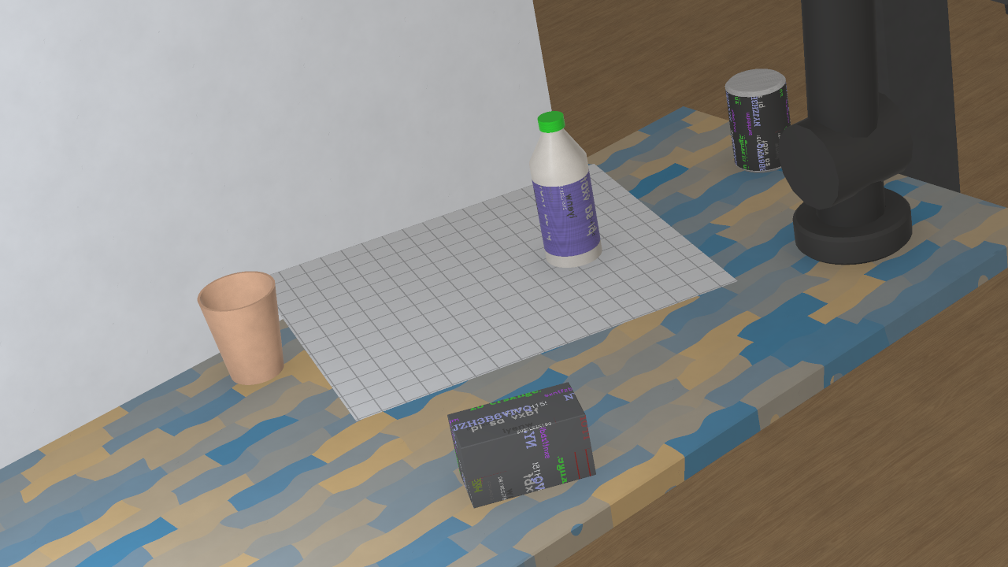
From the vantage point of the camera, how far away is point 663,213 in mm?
2439

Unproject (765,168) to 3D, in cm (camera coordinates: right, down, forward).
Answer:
(32.1, -14.1, 248.1)

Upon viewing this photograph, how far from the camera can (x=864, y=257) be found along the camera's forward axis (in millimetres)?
2248

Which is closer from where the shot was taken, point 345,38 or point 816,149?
point 816,149

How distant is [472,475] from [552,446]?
8.2 centimetres

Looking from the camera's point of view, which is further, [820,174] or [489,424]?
[820,174]

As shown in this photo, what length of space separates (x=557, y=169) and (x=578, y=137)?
2118 millimetres

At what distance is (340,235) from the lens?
2.781 m

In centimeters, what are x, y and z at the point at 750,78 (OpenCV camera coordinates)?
(30.1, -25.0, 247.1)

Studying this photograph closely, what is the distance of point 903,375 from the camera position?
3.384m

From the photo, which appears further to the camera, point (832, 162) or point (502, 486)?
point (832, 162)

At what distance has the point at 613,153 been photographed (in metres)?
2.608

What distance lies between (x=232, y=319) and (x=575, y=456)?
44.7 centimetres

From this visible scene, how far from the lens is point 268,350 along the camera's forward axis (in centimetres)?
223.4

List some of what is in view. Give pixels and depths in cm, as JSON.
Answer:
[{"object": "bottle", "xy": [564, 196], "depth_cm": 231.5}, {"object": "box", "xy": [522, 444], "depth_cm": 195.1}]

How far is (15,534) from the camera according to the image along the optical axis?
81.45 inches

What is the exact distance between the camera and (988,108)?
13.762ft

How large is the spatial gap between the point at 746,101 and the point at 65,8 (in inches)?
32.46
